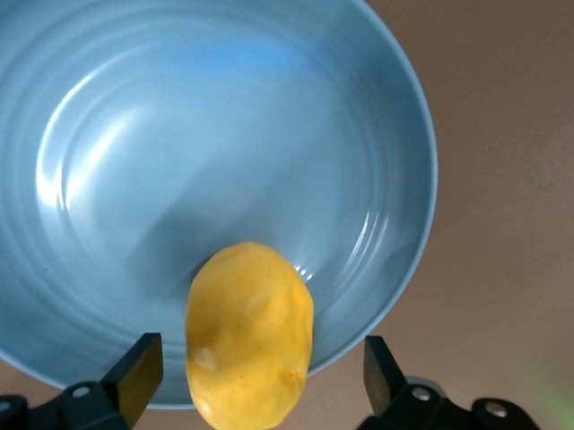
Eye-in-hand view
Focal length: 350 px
(1) From the pale blue plate @ [386, 134], how far is pixel [484, 305]?
Solution: 14.4 cm
(2) Pick the nearer of the pale blue plate @ [386, 134] and the yellow-orange potato @ [251, 336].
Solution: the yellow-orange potato
(3) Where along the depth axis is pixel [453, 28], counting from the camera?
Solution: 14.7 cm
(4) Of the two, pixel [265, 239] and pixel [43, 152], which one is farther back?
Solution: pixel [265, 239]
(5) Using depth, how far is the yellow-orange potato @ [251, 336] from pixel [265, 239]?
Solution: 5.2 cm
(6) Estimate how far from the lens pixel [273, 406] is.
Solution: 13.5 cm
